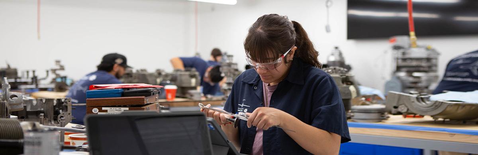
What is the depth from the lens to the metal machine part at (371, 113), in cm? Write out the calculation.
Edge pixels: (351, 114), (386, 113)
Real size parallel to the image plane ≈ 22.1 cm
Apparent size = √((386 − 351)² + (114 − 113)²) = 35 px
Focal length ≈ 440 px
Distance from the camera = focal length × real size / apparent size = 440 × 22.1 / 35 = 277.8 cm
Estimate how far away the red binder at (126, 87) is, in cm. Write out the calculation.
Edge pixels: (88, 88), (161, 85)
Real size parallel to the image plane ≈ 31.8 cm
Apparent size = √((161 − 88)² + (88 − 85)²) = 73 px
Distance from the camera = focal length × real size / apparent size = 440 × 31.8 / 73 = 191.7 cm
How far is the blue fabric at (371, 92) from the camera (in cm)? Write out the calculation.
Edge pixels: (358, 89), (384, 94)
Real size parallel to the image plane ≈ 21.6 cm
Apparent size = √((384 − 358)² + (94 − 89)²) = 26 px
Distance from the camera = focal length × real size / apparent size = 440 × 21.6 / 26 = 365.5 cm
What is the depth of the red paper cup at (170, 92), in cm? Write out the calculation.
Edge pixels: (170, 84), (170, 101)
Real size parallel to the image plane ≈ 17.3 cm
Apparent size = 101 − 84 = 17 px
Distance from the camera = focal length × real size / apparent size = 440 × 17.3 / 17 = 447.8 cm
